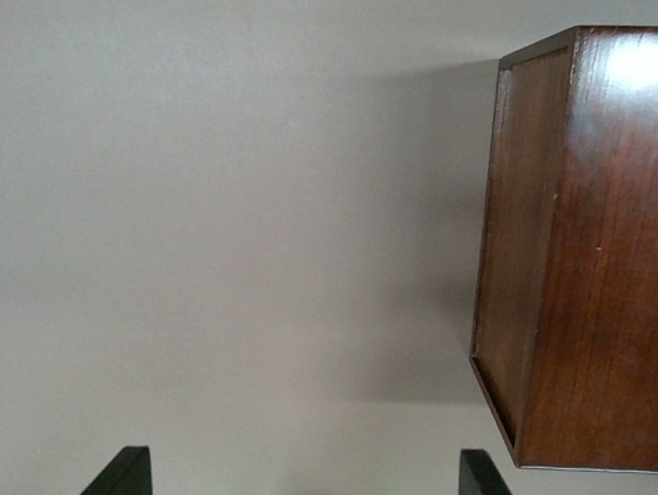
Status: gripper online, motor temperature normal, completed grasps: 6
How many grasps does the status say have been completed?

The status says 6 grasps have been completed.

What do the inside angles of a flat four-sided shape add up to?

They add up to 360 degrees.

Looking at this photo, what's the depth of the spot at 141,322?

652 mm.

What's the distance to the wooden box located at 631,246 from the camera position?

381 mm.

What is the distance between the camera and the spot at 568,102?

363 mm.

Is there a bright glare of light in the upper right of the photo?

Yes, a bright reflection shows there.

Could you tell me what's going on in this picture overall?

A glossy, reddish-brown wooden box-like object sits at the right side against a plain, pale grey surface. It casts a soft shadow to its left, and two dark gripper fingertips show at the bottom edge. The rest of the view is empty.

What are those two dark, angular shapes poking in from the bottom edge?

They look like the tips of the gripper's fingers.

